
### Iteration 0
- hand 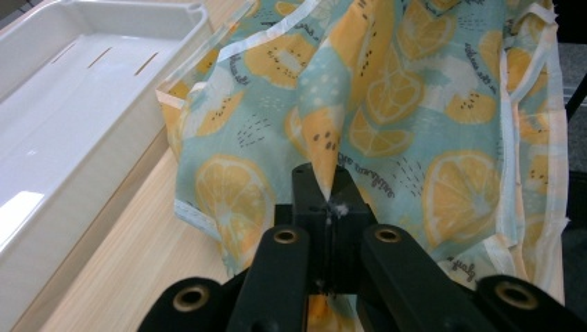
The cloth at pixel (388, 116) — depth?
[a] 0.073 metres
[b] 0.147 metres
b

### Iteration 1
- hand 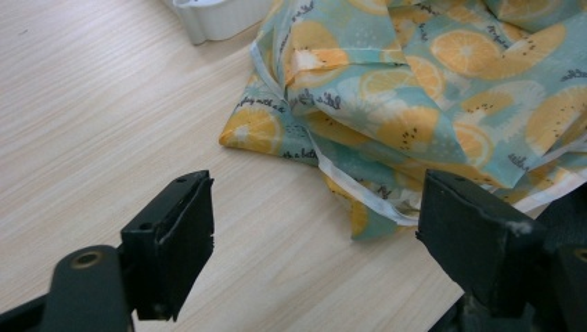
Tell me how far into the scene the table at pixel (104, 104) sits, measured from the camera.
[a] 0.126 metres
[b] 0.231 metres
b
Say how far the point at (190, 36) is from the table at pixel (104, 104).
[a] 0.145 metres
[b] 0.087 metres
b
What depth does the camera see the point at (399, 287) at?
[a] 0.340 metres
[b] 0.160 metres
b
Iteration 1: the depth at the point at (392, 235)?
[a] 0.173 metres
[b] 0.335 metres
a
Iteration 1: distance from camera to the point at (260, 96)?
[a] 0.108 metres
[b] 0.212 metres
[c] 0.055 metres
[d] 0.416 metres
b

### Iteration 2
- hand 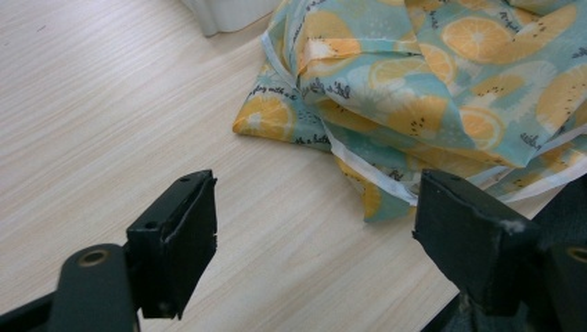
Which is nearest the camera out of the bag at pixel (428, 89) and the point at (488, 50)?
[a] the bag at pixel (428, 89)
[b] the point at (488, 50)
a
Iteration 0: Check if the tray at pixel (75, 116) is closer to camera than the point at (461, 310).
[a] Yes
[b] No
b
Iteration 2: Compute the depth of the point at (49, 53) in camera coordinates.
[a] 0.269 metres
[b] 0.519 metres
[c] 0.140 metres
a
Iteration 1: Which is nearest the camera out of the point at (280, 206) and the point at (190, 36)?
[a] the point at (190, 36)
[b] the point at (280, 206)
b
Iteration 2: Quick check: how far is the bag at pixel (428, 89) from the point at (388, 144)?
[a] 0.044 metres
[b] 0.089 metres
a
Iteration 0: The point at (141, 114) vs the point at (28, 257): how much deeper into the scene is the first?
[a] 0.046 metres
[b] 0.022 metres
a
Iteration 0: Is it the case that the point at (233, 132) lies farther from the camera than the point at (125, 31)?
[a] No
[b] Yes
a
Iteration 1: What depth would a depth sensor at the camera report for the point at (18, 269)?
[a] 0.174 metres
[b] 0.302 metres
a
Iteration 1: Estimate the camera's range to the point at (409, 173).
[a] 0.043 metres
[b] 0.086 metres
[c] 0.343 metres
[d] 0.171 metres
d
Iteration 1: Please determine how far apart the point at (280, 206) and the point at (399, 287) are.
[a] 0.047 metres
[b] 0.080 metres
b
